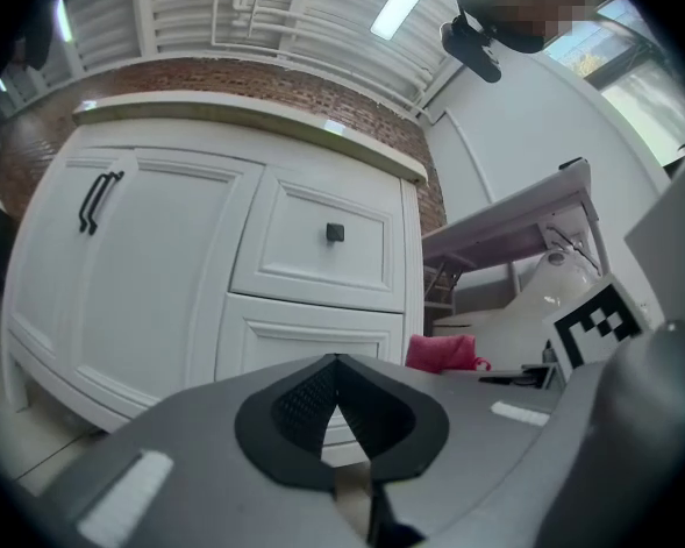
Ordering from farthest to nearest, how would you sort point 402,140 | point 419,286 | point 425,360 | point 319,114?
point 402,140
point 319,114
point 419,286
point 425,360

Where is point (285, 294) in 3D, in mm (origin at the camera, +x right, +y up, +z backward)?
(-80, -30, -240)

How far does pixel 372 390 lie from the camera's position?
0.073 meters

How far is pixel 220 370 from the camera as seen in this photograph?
186mm

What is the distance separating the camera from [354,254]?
0.303 meters

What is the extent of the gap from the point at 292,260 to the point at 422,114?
9.519ft

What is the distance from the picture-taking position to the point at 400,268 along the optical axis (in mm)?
335

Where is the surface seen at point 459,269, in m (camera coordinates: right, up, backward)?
(0.687, 0.025, -0.921)

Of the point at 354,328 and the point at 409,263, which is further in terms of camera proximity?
the point at 409,263

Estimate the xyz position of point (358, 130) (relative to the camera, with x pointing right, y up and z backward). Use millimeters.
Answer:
(142, 1191, -1213)

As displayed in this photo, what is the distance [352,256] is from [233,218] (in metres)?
0.203

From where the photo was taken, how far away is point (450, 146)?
4.546 feet

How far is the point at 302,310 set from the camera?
243 mm

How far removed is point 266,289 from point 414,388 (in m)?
0.216

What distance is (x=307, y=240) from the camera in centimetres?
27.3

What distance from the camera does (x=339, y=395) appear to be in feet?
0.323

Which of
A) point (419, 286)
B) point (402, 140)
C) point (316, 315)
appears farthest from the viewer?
point (402, 140)

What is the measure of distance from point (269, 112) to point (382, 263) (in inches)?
14.46

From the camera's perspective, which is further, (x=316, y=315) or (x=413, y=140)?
(x=413, y=140)

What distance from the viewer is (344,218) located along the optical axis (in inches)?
12.19

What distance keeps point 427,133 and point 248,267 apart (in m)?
2.584

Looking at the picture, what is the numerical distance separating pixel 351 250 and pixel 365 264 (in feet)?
0.115

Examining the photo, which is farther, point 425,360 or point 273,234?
point 273,234
